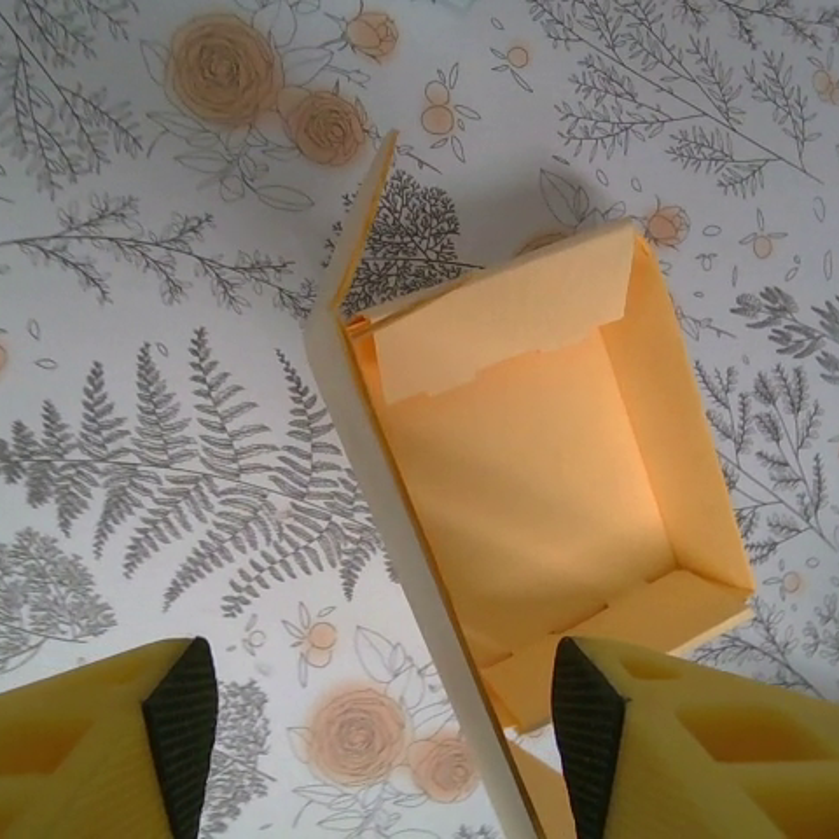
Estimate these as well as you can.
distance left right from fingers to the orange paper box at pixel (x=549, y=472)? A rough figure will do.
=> Right by 69 millimetres
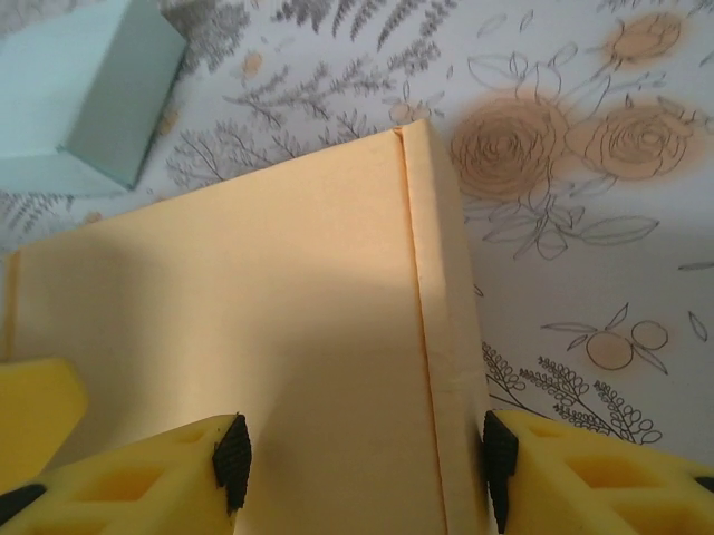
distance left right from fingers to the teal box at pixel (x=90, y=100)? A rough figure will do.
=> Left by 139 millimetres
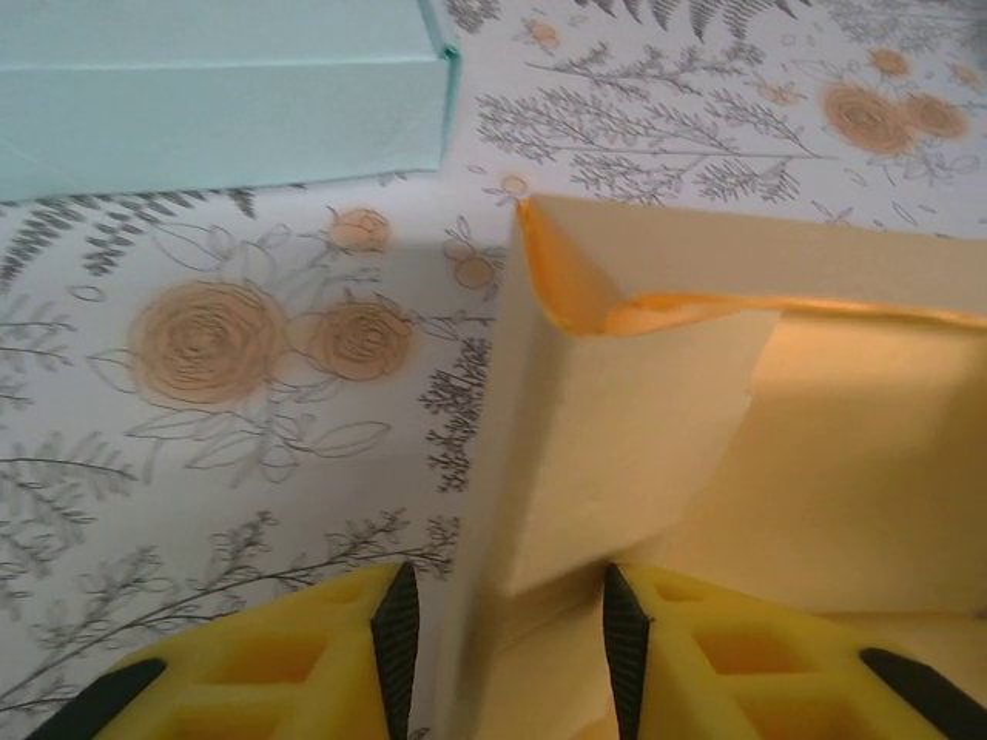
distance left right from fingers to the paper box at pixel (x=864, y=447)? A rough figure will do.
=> Right by 77 millimetres
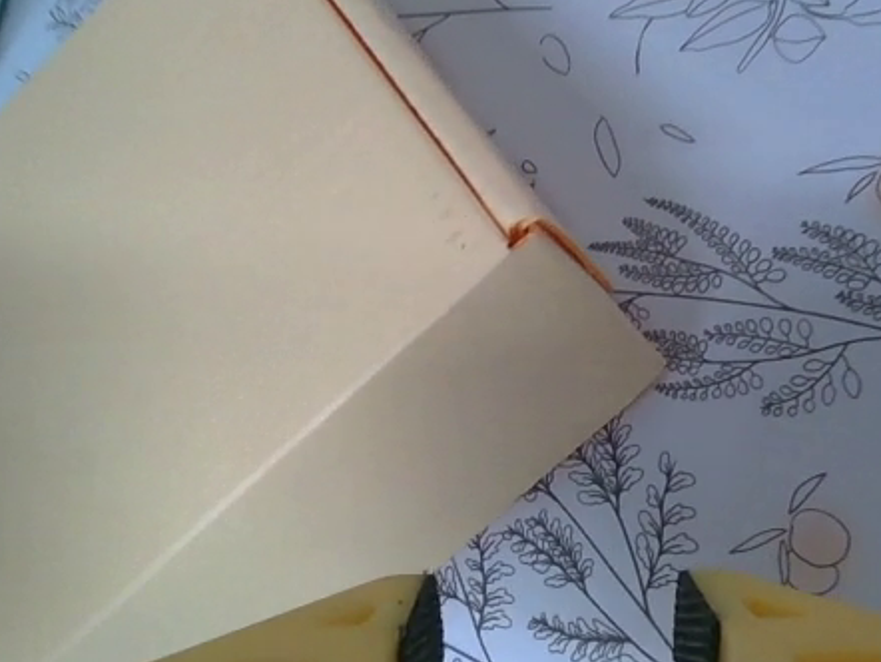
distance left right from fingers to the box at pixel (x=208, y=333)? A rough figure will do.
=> Left by 54 millimetres
